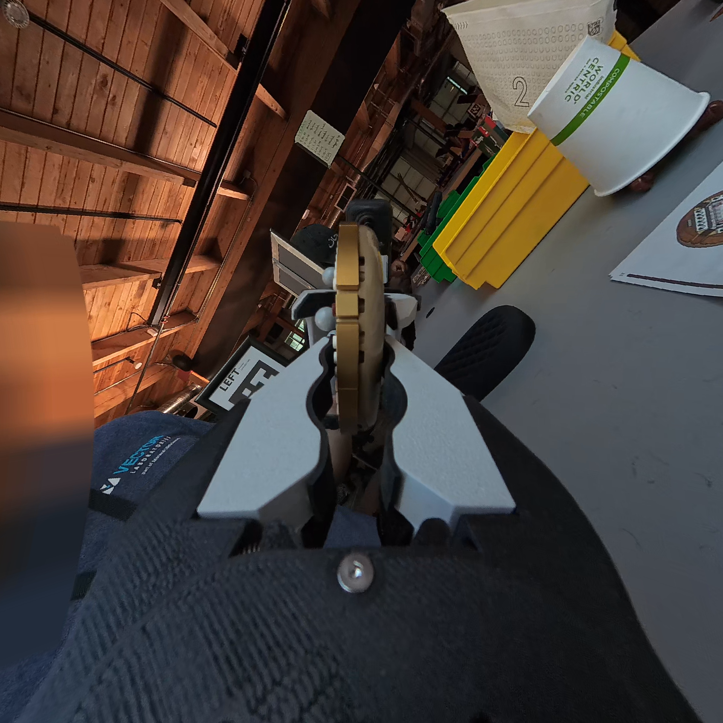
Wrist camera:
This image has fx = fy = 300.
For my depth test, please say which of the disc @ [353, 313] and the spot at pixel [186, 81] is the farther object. The spot at pixel [186, 81]
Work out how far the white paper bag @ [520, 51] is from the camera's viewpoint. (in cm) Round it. 39 cm
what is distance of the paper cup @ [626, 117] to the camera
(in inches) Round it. 10 in
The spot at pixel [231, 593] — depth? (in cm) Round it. 5 cm
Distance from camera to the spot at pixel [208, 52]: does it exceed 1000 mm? Yep
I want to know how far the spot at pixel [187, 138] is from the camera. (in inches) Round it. 135 in
